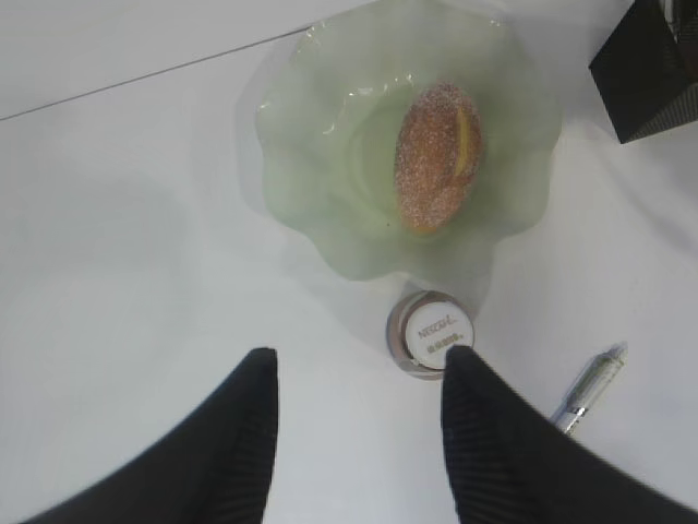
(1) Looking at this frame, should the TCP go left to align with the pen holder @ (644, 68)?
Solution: nope
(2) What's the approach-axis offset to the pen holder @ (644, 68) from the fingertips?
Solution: 28.5 centimetres
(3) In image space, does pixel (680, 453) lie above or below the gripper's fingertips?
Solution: below
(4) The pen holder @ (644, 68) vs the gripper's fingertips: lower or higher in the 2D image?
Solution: higher
